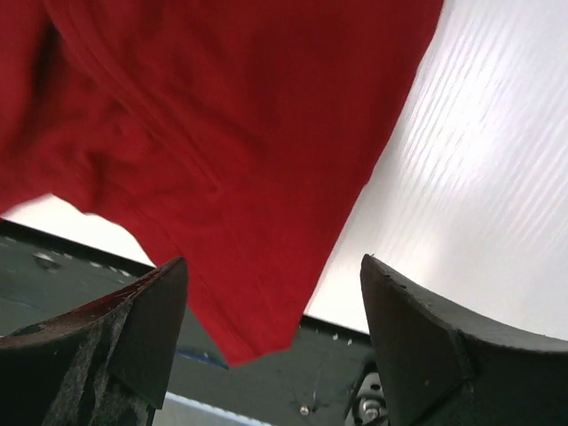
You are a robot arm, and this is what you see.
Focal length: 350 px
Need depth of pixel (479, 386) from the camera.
6.2cm
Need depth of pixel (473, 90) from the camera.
15.4cm
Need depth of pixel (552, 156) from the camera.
16.0cm
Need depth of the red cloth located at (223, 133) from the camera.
18.8cm
